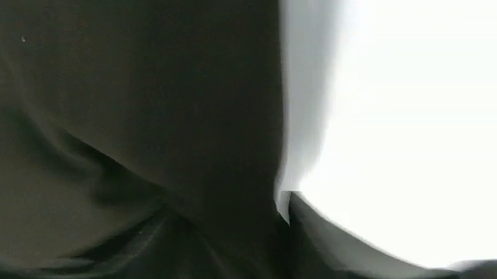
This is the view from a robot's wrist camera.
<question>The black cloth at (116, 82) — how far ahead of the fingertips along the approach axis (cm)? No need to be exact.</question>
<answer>2 centimeters</answer>
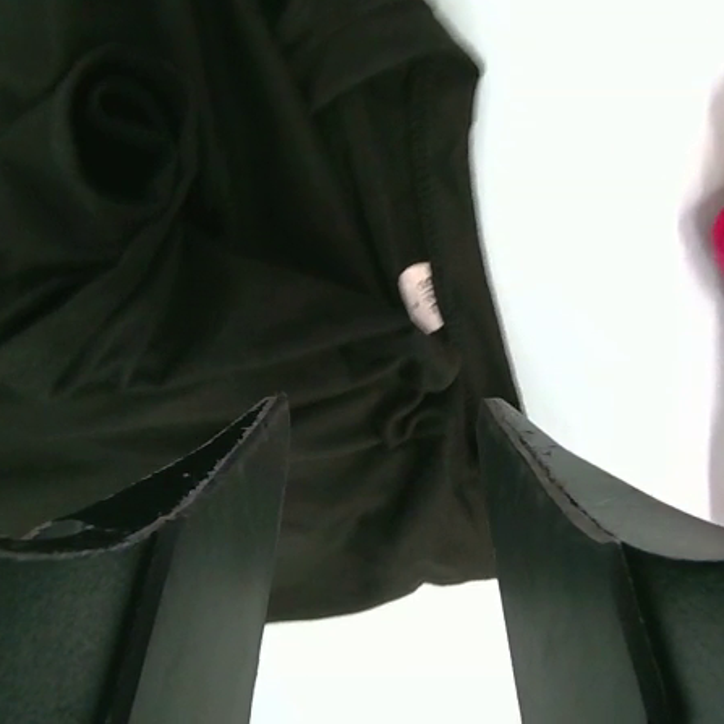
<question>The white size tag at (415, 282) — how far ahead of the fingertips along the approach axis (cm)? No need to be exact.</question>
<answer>7 centimeters</answer>
